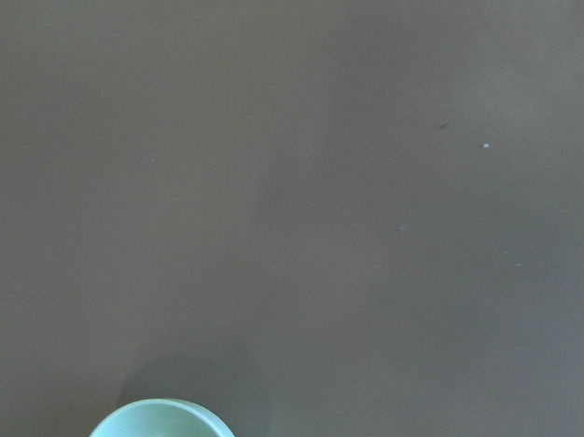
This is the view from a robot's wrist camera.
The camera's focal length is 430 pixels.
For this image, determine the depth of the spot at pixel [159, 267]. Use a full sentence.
Relative to the camera, the spot at pixel [159, 267] sits at a depth of 396 millimetres.
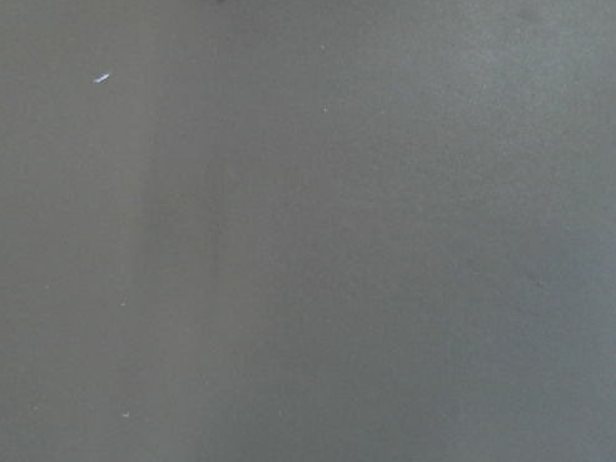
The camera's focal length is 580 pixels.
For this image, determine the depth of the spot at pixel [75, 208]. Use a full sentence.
Relative to the camera, the spot at pixel [75, 208] sits at a depth of 314 millimetres.
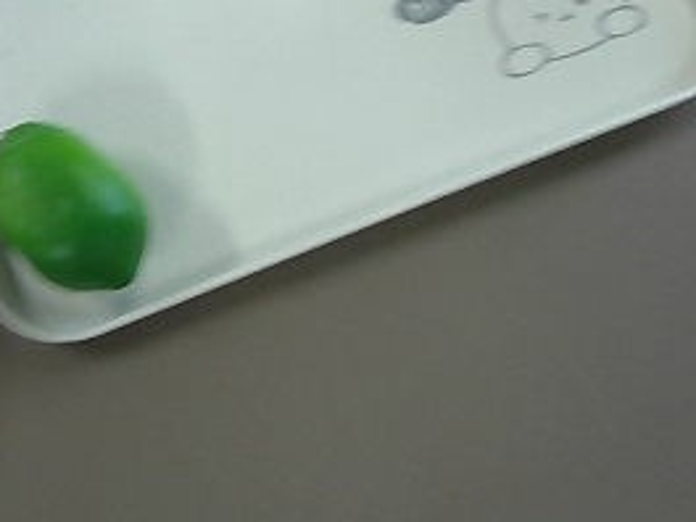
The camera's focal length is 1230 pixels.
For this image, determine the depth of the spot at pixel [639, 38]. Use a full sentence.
Relative to the camera, the spot at pixel [639, 38] sits at a depth of 486 millimetres.
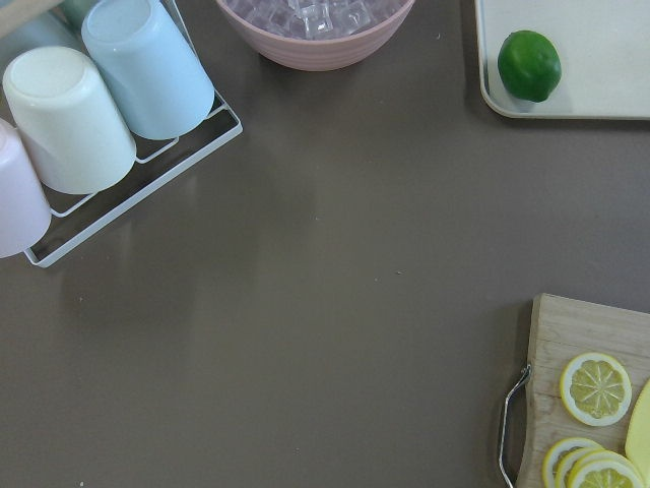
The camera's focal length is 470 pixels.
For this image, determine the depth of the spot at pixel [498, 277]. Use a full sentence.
Relative to the camera, the spot at pixel [498, 277] sits at a depth of 431 millimetres.
